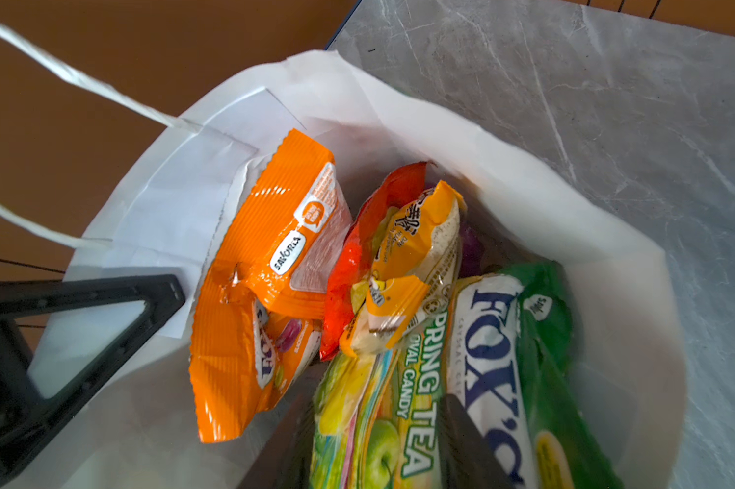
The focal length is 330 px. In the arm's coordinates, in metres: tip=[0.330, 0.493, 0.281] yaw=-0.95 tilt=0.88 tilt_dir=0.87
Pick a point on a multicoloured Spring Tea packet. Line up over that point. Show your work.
Multicoloured Spring Tea packet: pixel (374, 447)
Where the gripper would land: (404, 402)
Offset right in the picture ≈ -0.012 m
Offset up in the picture ≈ -0.015 m
Picture right, in the arm's axes = (cos(yaw), sin(yaw)) = (cos(-0.95), sin(-0.95)) = (0.582, -0.813)
Picture up, in the arm's axes = (-sin(yaw), cos(yaw)) = (0.813, 0.582)
Move = offset right × picture right + offset up × picture up = -0.012 × (0.582, -0.813) + (-0.015) × (0.813, 0.582) = (-0.019, 0.001) m
New position = tip + move = (0.330, 0.493) + (-0.019, 0.001) = (0.311, 0.494) m
Distance to move = √((-0.019)² + 0.001²) = 0.019 m
Lined up to begin with (within 0.02 m)? 0.019 < 0.02, so yes
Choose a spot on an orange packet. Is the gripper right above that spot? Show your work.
Orange packet: pixel (266, 244)
Where the gripper would land: (404, 402)
Offset right in the picture ≈ -0.060 m
Offset up in the picture ≈ 0.060 m
Picture right, in the arm's axes = (cos(yaw), sin(yaw)) = (cos(-0.95), sin(-0.95)) = (0.582, -0.813)
Picture up, in the arm's axes = (-sin(yaw), cos(yaw)) = (0.813, 0.582)
Move = offset right × picture right + offset up × picture up = -0.060 × (0.582, -0.813) + 0.060 × (0.813, 0.582) = (0.014, 0.084) m
New position = tip + move = (0.330, 0.493) + (0.014, 0.084) = (0.344, 0.577) m
Distance to move = √(0.014² + 0.084²) = 0.085 m
Lined up (within 0.02 m)? 0.085 ≥ 0.02, so no
